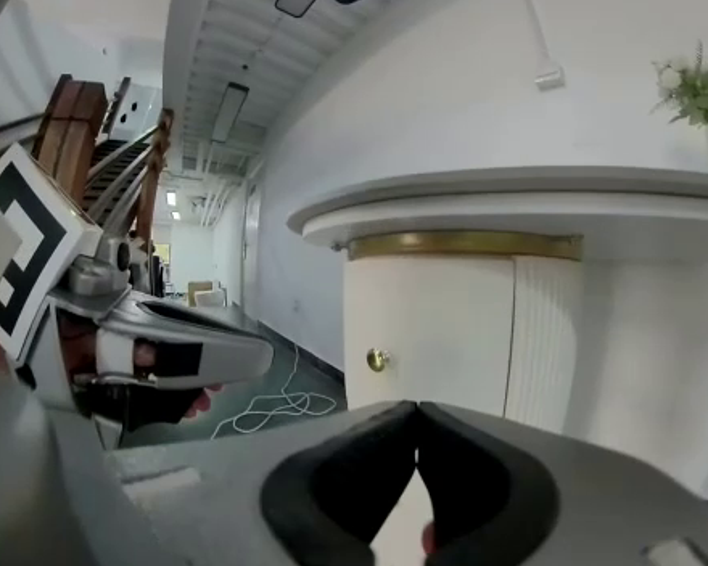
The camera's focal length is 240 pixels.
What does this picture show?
A wide-angle view from a gripper facing a curved white cabinet against a white wall, with a long room stretching away to the left.

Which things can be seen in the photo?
A white cabinet, a gripper, a black-and-white marker, a white cable, white flowers with green leaves, a wooden-railed staircase and ceiling lights.

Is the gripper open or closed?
Closed, with its tips together

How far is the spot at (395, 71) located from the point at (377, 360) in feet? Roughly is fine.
5

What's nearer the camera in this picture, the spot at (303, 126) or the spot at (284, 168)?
spot at (303, 126)

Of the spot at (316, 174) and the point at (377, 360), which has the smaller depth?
point at (377, 360)

